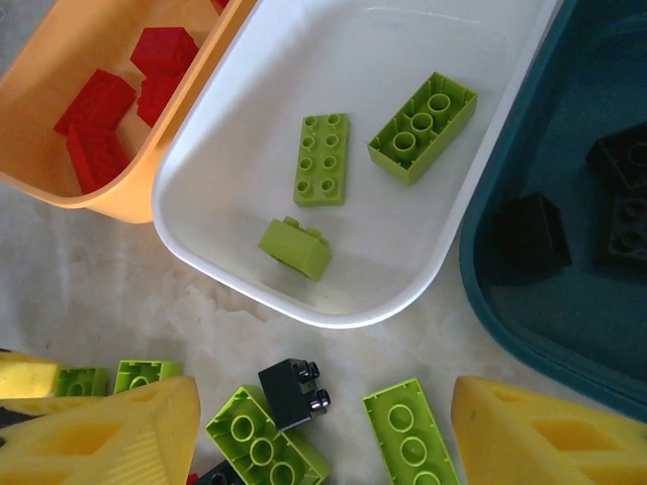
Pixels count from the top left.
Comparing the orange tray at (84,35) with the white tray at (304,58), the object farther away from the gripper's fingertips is the orange tray.
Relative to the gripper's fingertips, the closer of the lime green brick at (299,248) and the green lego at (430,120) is the lime green brick.
